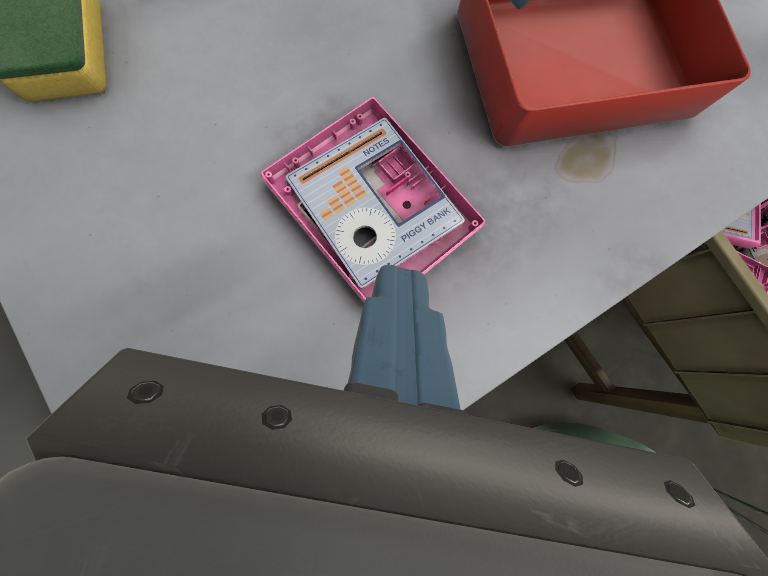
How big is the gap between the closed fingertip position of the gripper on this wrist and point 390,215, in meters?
0.126

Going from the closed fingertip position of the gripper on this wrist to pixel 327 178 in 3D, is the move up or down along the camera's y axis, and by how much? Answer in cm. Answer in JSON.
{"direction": "up", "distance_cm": 8.4}

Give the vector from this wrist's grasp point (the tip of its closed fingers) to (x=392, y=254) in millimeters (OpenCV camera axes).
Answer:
(0, -24, 107)

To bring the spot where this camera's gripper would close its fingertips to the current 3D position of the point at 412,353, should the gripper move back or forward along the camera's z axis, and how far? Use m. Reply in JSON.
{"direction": "back", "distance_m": 0.052}

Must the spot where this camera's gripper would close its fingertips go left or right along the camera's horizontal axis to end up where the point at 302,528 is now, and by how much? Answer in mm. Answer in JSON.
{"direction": "left", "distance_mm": 16}

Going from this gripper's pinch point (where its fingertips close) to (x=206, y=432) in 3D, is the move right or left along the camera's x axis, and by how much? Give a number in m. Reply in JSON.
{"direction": "left", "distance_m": 0.032}

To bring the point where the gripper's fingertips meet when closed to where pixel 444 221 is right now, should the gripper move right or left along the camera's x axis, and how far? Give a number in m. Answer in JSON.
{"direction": "right", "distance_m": 0.039}

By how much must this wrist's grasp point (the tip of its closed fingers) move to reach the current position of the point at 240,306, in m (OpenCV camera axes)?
(-0.114, 0.014, 0.112)

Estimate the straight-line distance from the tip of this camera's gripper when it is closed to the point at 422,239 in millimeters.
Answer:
117

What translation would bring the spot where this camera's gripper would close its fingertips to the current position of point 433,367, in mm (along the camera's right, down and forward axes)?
(7, 22, -57)

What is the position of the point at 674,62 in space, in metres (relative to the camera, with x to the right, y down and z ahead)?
(0.274, -0.213, 0.334)

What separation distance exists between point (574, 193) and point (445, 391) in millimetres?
283

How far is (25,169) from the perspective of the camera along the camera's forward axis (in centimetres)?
27.4

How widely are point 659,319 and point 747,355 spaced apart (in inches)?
4.65

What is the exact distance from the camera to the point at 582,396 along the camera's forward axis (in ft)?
3.217

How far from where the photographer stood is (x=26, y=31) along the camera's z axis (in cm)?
26.1

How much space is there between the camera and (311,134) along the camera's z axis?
11.70 inches

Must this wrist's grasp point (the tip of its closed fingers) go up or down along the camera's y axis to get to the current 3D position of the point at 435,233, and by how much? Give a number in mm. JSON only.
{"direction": "up", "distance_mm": 40}

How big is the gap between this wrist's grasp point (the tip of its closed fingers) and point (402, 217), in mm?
140

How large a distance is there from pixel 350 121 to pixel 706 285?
53.3cm
